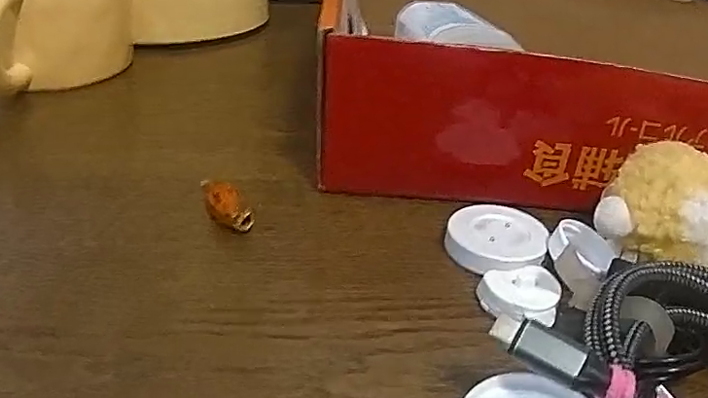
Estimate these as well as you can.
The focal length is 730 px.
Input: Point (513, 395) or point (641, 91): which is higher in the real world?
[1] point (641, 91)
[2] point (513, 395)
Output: [1] point (641, 91)
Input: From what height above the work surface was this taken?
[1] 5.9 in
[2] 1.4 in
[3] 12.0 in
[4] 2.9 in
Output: [1] 5.9 in
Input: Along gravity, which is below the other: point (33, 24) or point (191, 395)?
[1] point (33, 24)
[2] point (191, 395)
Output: [2] point (191, 395)
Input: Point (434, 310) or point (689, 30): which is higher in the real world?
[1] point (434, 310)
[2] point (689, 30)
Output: [2] point (689, 30)
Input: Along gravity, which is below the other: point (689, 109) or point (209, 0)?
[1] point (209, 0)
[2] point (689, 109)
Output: [1] point (209, 0)
